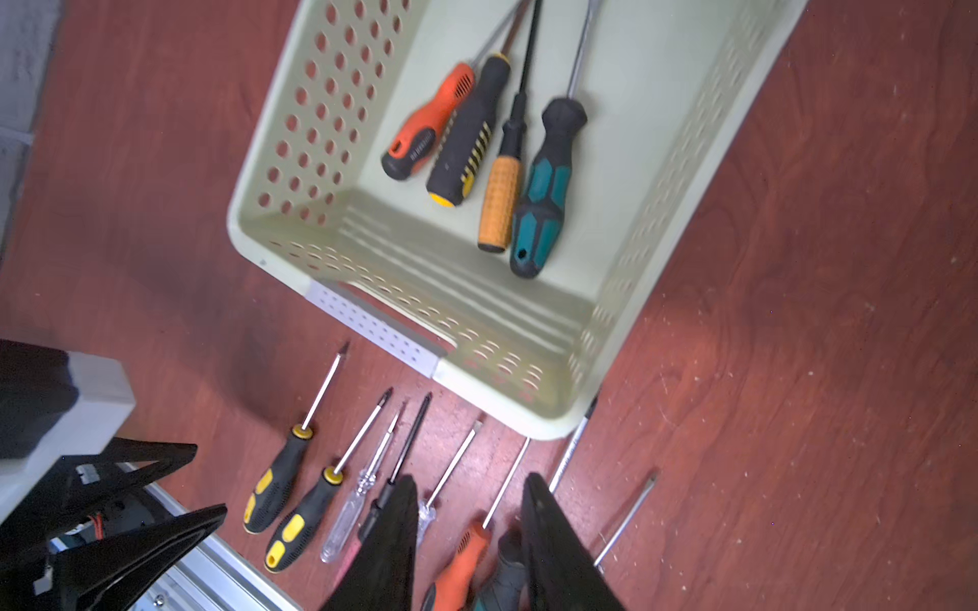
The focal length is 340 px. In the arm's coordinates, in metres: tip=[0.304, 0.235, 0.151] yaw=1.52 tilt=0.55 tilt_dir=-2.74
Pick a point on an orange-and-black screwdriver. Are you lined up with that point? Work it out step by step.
Orange-and-black screwdriver: pixel (409, 151)
Where the gripper would land: (510, 431)
Error right in the picture: about -0.080 m
Error up in the picture: about 0.147 m
Picture right, in the arm's axes = (cos(yaw), sin(yaw)) = (cos(1.52), sin(1.52)) = (0.051, 0.999)
Picture up, in the arm's axes = (-sin(yaw), cos(yaw)) = (-0.999, 0.051)
Move = error right * picture right + error up * picture up = -0.080 * (0.051, 0.999) + 0.147 * (-0.999, 0.051) = (-0.151, -0.072) m
New position = tip + move = (0.304, 0.235) + (-0.151, -0.072) = (0.153, 0.163) m
Length of the move = sqrt((-0.151)^2 + (-0.072)^2) = 0.167 m
Lined up (within 0.02 m)? 0.167 >= 0.02, so no
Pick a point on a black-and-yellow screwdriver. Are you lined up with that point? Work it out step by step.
Black-and-yellow screwdriver: pixel (297, 529)
Where the gripper would land: (510, 431)
Error right in the picture: about -0.172 m
Error up in the picture: about -0.107 m
Picture right, in the arm's axes = (cos(yaw), sin(yaw)) = (cos(1.52), sin(1.52)) = (0.051, 0.999)
Picture up, in the arm's axes = (-sin(yaw), cos(yaw)) = (-0.999, 0.051)
Move = error right * picture right + error up * picture up = -0.172 * (0.051, 0.999) + (-0.107) * (-0.999, 0.051) = (0.098, -0.177) m
New position = tip + move = (0.304, 0.235) + (0.098, -0.177) = (0.402, 0.058) m
Length of the move = sqrt(0.098^2 + (-0.177)^2) = 0.202 m
Lined up (within 0.02 m)? 0.202 >= 0.02, so no
